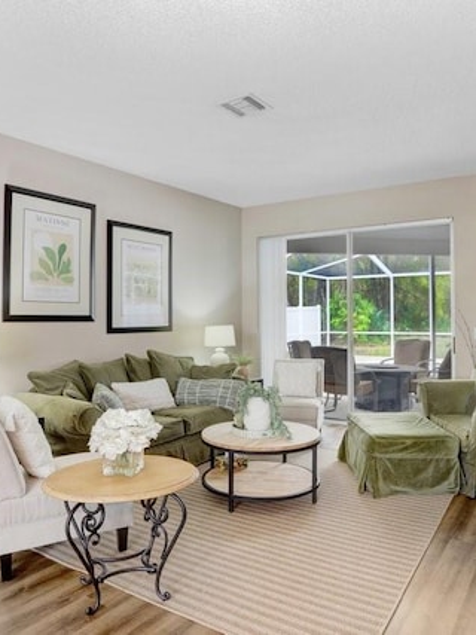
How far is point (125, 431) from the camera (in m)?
2.379
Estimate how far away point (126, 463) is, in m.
2.422
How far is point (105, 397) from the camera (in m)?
4.020
